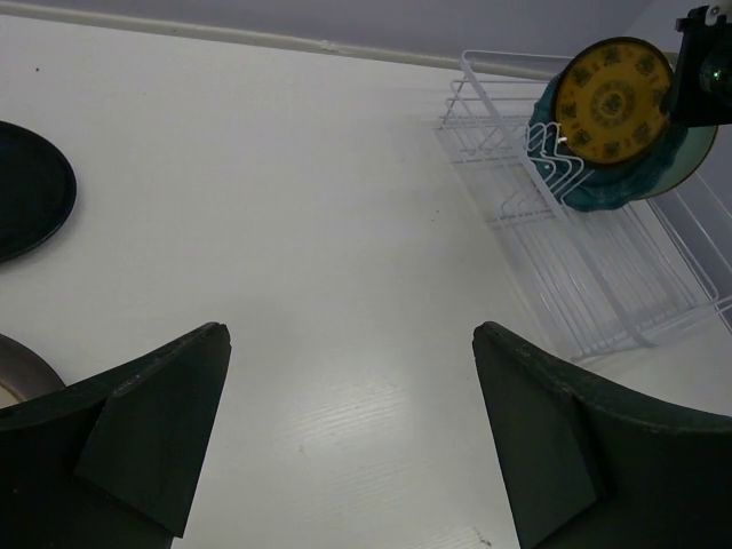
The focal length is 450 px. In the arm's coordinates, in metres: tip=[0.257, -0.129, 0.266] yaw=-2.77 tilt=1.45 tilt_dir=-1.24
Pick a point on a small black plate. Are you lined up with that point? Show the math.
Small black plate: pixel (37, 174)
Where the gripper would land if lowered vertically: (254, 461)
Error right in the image ≈ -0.216 m
Error up in the image ≈ 0.218 m
Image right, in the arm's axes = (cos(yaw), sin(yaw)) = (cos(-2.77), sin(-2.77)) = (-0.932, -0.363)
Image up, in the arm's axes = (-sin(yaw), cos(yaw)) = (0.363, -0.932)
Move = error right * image right + error up * image up = -0.216 * (-0.932, -0.363) + 0.218 * (0.363, -0.932) = (0.280, -0.125) m
Goal = tip + move = (0.257, -0.129) + (0.280, -0.125) = (0.537, -0.254) m
Length of the move = sqrt(0.280^2 + (-0.125)^2) = 0.307 m
Lined up (within 0.02 m)? 0.307 >= 0.02, so no
